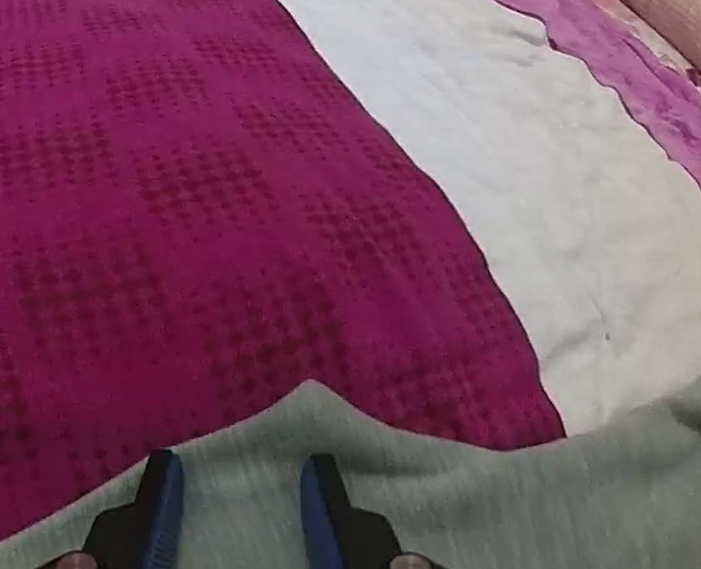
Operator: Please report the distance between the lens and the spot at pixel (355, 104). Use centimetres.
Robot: That's 20.9 cm.
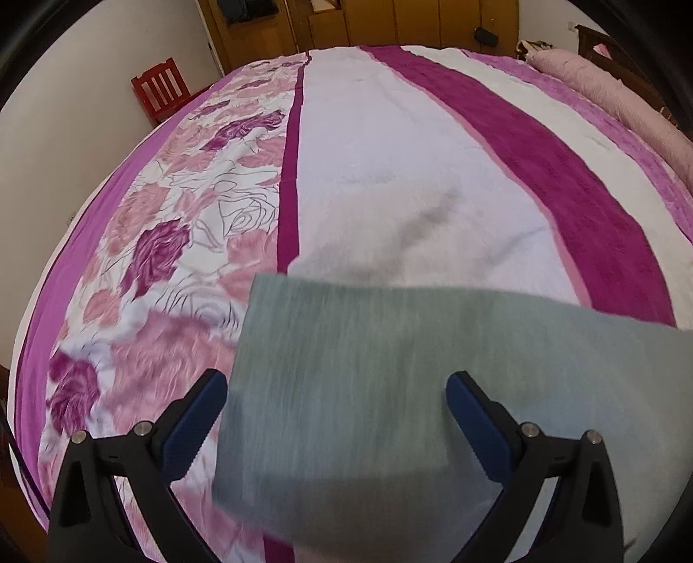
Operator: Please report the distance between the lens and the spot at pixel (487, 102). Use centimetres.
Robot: That's 28.9 cm.
